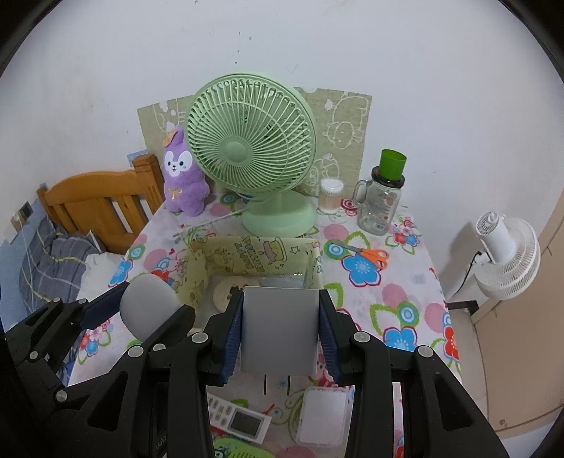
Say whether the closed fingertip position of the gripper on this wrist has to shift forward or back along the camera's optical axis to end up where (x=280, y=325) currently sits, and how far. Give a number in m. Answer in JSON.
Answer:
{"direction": "back", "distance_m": 0.025}

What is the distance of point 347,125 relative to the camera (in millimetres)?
442

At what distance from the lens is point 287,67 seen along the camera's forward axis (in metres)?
0.359

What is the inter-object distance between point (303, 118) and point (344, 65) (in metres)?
0.255

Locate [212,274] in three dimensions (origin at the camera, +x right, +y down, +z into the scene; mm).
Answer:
(-124, 61, 379)

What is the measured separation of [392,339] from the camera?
0.297 meters

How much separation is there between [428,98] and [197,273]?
0.629 metres

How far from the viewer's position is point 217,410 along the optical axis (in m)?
0.215

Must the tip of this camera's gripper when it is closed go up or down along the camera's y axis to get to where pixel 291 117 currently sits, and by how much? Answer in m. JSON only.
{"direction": "up", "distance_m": 0.200}

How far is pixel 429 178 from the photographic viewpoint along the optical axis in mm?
498

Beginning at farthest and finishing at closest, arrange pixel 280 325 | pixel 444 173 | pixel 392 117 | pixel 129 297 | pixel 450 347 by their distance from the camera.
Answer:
1. pixel 444 173
2. pixel 392 117
3. pixel 450 347
4. pixel 129 297
5. pixel 280 325

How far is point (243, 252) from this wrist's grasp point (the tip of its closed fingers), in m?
0.219

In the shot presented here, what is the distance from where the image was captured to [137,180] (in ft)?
1.800

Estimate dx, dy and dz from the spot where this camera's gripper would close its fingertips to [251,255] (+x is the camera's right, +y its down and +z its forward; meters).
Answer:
(-0.047, -0.014, 0.215)

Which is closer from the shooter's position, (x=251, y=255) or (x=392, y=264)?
(x=251, y=255)

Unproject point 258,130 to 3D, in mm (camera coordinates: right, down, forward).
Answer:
(-29, -147, 260)

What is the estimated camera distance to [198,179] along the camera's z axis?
19.39 inches

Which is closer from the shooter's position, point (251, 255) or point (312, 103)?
point (251, 255)

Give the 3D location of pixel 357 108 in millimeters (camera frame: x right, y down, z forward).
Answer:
(178, -305, 408)

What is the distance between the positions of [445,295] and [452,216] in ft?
0.991

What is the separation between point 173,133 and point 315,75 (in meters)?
0.369

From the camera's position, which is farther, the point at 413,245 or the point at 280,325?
the point at 413,245

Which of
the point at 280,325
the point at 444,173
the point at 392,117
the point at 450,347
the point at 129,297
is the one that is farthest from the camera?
the point at 444,173

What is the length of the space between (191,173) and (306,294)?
0.469 meters

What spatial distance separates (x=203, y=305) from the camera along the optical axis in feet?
1.099

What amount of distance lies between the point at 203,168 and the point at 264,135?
0.158 meters

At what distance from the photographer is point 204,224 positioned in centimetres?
50.8
